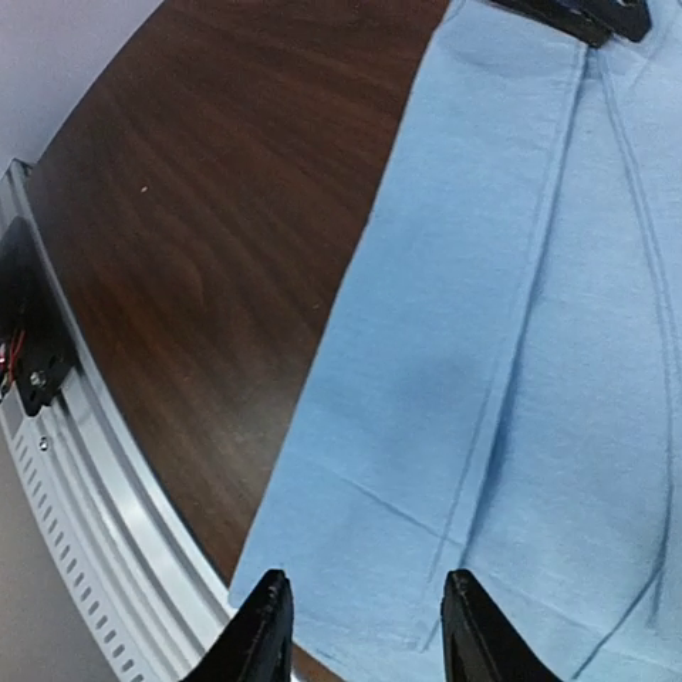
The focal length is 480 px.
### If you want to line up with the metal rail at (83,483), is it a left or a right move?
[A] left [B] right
A

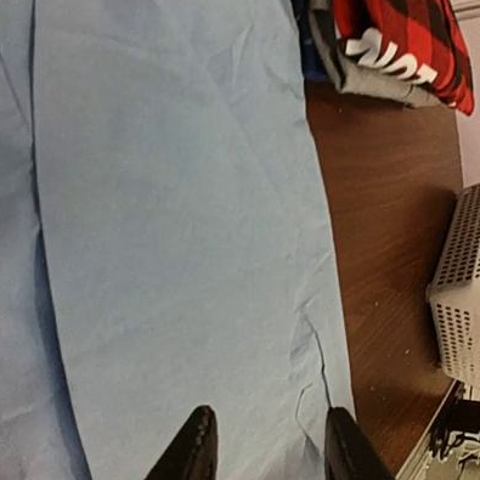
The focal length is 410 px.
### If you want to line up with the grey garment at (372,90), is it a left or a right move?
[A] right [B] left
A

